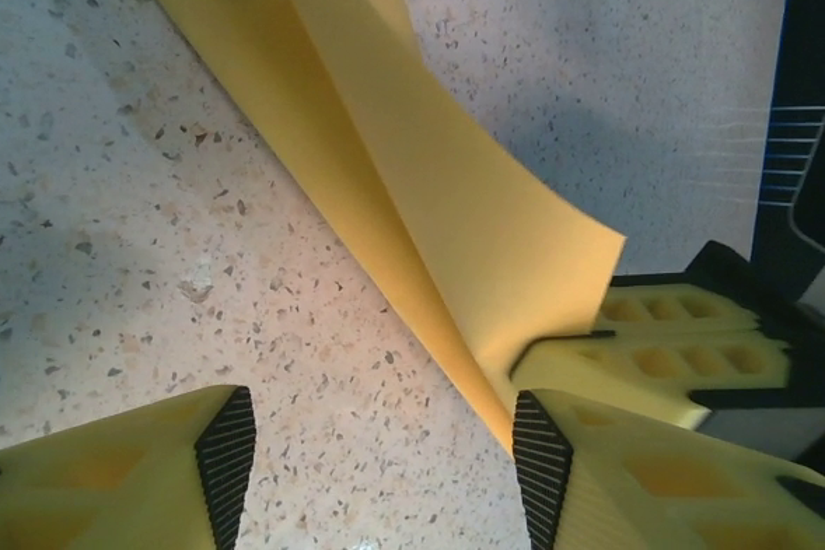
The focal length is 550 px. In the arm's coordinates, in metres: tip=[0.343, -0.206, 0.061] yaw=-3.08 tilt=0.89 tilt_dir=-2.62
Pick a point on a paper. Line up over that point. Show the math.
Paper: at (391, 158)
Going straight down, the gripper lands at: (222, 341)
Error right in the picture ≈ 0.016 m
Error up in the picture ≈ 0.043 m
Picture right, in the arm's axes = (cos(yaw), sin(yaw)) = (cos(-3.08), sin(-3.08)) = (-0.998, -0.062)
Picture up, in the arm's axes = (-sin(yaw), cos(yaw)) = (0.062, -0.998)
Move = error right * picture right + error up * picture up = 0.016 * (-0.998, -0.062) + 0.043 * (0.062, -0.998) = (-0.013, -0.044) m
Target = tip + move = (0.343, -0.206) + (-0.013, -0.044) = (0.330, -0.250) m
Length of the move = sqrt((-0.013)^2 + (-0.044)^2) = 0.046 m
Lined up already (within 0.02 m)? 0.046 >= 0.02, so no
